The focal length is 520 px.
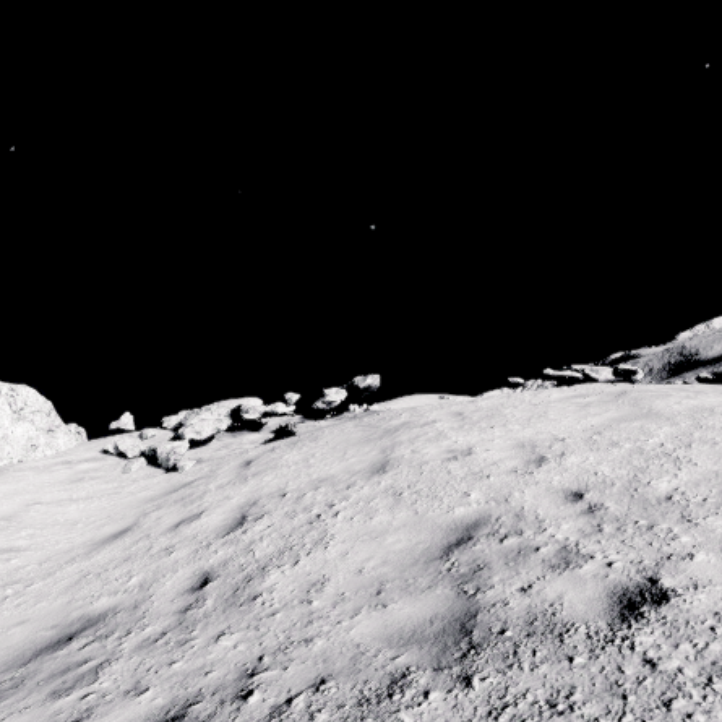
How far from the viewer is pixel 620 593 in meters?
3.59

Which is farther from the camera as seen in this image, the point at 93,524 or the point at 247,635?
the point at 93,524

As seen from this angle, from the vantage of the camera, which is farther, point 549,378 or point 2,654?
point 549,378

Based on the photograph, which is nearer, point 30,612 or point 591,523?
point 591,523

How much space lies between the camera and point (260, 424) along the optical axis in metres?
14.4

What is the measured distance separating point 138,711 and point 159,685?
0.29 meters

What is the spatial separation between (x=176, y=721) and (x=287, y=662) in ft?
2.64

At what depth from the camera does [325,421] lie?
47.0ft

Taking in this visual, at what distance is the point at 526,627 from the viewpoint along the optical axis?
3.41 m

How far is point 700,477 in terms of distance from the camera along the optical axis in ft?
18.2

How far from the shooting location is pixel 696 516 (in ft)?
15.3

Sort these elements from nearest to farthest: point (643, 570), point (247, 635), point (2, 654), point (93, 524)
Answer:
1. point (643, 570)
2. point (247, 635)
3. point (2, 654)
4. point (93, 524)

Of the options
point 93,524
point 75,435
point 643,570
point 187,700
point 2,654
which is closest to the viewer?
point 187,700

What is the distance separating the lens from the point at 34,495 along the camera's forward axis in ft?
32.4

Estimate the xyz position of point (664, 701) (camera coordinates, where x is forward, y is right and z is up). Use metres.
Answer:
(2.49, 1.40, -1.60)

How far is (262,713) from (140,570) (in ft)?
12.1

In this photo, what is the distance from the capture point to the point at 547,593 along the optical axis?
3803 mm

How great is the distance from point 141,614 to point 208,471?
16.1 feet

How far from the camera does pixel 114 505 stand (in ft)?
30.3

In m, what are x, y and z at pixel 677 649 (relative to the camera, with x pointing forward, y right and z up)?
(2.86, 1.67, -1.56)

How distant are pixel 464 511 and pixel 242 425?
9.64 meters

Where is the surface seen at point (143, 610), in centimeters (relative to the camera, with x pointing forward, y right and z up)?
(515, -226, -261)

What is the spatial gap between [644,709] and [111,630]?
4.64 m
